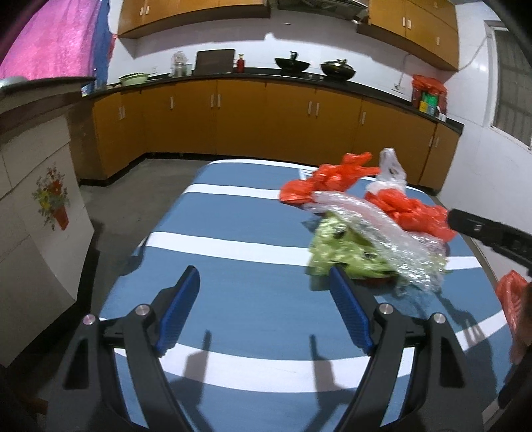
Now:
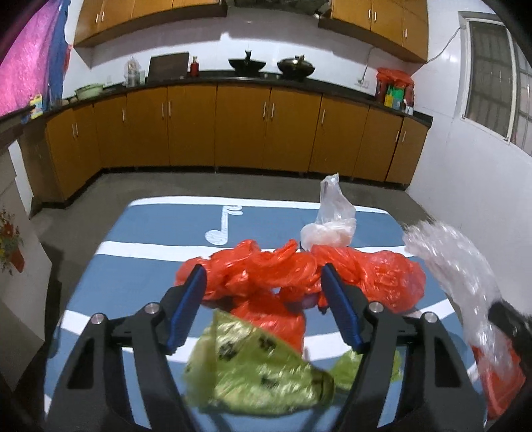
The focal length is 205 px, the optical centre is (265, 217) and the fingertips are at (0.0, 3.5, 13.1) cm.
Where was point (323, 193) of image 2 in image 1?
[382, 159]
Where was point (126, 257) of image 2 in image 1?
[219, 194]
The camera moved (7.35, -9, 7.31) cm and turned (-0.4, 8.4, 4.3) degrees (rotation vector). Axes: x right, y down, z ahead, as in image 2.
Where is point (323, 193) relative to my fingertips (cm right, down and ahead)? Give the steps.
In image 1: (382, 159)
Lens distortion: too large to triangulate
Depth ≈ 28.0 cm
Right of the camera ≈ 8.2 cm
Down from the camera ≈ -3.4 cm
From the fingertips = (right, down, depth) − fingertips = (8.2, -3.4, 28.0) − (0.0, 3.5, 13.1) = (8.2, -6.9, 14.9) cm
Between the fingers? no
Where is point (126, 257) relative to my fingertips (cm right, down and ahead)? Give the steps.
In image 1: (219, 194)
Lens distortion: too large to triangulate
Depth ≈ 23.8 cm
Right of the camera ≈ -19.8 cm
Down from the camera ≈ 5.7 cm
From the fingertips = (right, down, depth) − fingertips = (-19.8, 5.7, 23.8) − (0.0, 3.5, 13.1) = (-19.8, 2.2, 10.7) cm
Between the fingers? no
